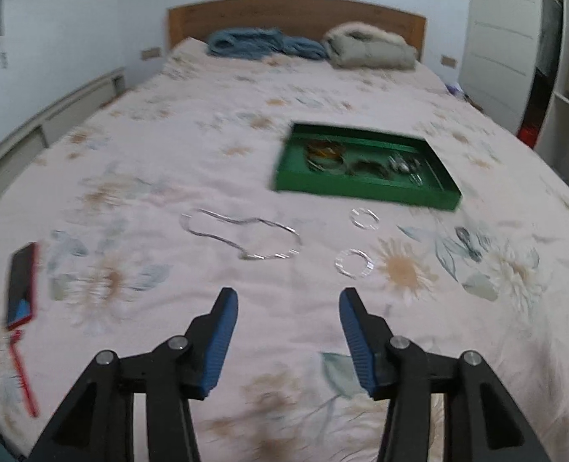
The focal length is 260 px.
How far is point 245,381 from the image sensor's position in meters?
0.199

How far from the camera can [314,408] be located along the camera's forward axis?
0.595ft

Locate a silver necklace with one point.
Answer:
[246, 232]

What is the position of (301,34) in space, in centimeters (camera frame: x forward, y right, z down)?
(137.8, 10.9, -132.8)

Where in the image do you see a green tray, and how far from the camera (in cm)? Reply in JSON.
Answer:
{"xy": [360, 194], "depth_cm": 36.7}

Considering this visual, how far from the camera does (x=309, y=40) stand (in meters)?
1.241

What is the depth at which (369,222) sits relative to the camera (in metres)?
0.337

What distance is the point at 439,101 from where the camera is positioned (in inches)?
35.43

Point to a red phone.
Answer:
(21, 286)

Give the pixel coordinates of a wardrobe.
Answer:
[566, 68]

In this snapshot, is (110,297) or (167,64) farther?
(167,64)

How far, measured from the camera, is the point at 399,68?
1.160m

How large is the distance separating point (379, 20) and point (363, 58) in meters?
0.632

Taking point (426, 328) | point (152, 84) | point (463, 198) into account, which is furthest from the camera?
point (152, 84)

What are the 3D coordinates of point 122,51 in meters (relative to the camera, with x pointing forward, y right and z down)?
(1.352, -1.282, -1.396)

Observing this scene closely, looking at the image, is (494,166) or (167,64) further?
(167,64)

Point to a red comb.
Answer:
(22, 373)

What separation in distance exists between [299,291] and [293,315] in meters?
0.030

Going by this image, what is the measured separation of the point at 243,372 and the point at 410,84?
1455 mm

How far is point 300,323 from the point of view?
0.787 feet

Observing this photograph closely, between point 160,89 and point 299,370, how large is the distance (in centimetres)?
118.7

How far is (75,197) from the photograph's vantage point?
14.98 inches
